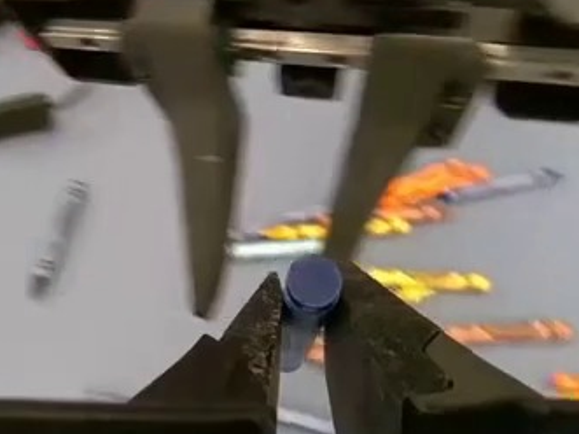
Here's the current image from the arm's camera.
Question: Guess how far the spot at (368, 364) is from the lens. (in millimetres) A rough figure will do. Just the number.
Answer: 71

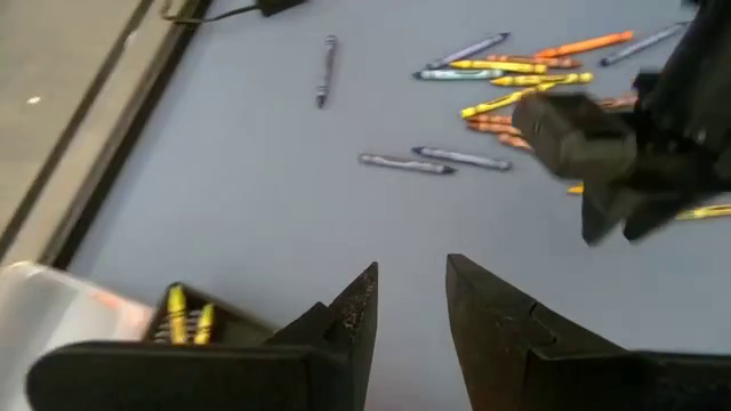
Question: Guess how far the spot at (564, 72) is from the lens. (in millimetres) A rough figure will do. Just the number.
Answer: 364

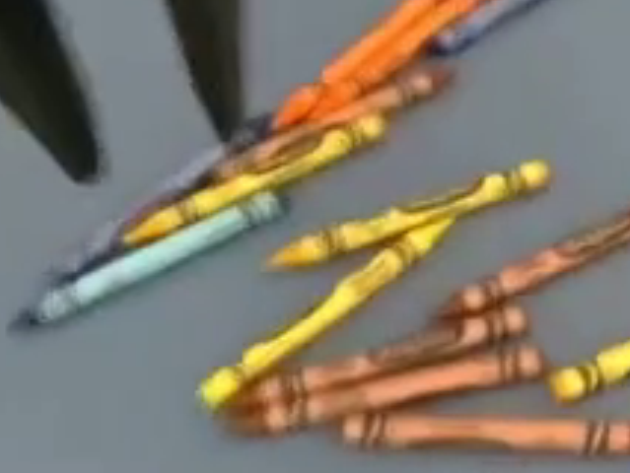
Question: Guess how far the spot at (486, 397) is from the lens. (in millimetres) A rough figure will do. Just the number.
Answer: 262

